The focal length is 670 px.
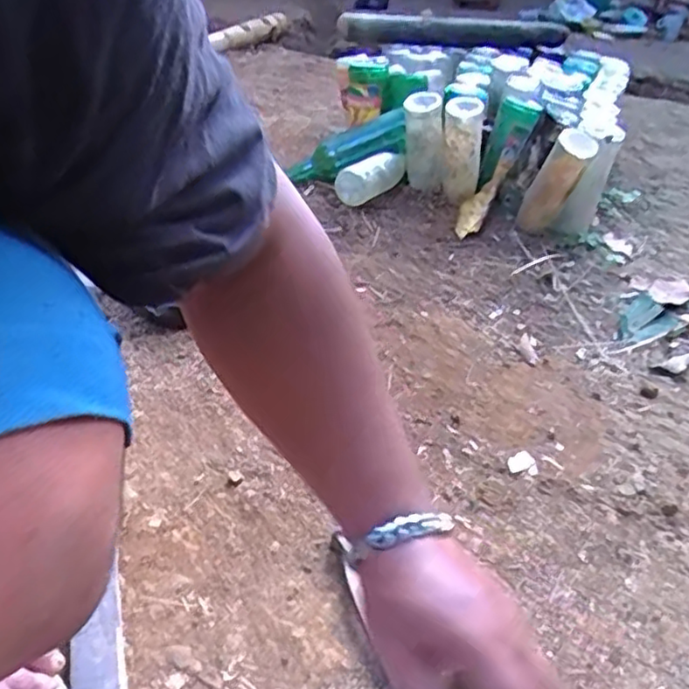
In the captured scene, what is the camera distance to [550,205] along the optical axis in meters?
1.052

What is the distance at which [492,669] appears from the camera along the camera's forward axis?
13.40 inches

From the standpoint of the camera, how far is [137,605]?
1.751ft

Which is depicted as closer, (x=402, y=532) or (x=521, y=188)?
(x=402, y=532)

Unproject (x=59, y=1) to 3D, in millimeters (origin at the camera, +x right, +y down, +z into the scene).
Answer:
(-69, -83, 163)

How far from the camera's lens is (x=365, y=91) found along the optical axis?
1165 millimetres

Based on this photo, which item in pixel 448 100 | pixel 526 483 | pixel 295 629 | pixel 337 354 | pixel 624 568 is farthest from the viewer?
pixel 448 100

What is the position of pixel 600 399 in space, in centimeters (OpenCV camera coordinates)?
(30.0, 6.4, 79.0)

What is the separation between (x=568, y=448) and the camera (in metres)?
0.716

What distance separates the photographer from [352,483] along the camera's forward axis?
404mm

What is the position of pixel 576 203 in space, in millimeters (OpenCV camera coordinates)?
(410, -250, 1192)

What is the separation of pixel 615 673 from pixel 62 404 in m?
0.502

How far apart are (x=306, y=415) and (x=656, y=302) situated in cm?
75.3

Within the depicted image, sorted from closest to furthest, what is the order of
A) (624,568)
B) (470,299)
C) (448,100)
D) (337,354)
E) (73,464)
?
(73,464), (337,354), (624,568), (470,299), (448,100)

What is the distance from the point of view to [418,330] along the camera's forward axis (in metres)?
0.869

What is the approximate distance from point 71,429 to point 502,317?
0.795m

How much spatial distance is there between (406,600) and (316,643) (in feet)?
0.615

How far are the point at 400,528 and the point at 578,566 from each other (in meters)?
0.290

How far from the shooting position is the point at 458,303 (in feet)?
3.048

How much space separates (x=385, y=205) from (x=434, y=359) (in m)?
0.380

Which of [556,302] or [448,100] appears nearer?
[556,302]

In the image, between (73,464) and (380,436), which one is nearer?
(73,464)

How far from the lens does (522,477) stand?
67.7 centimetres
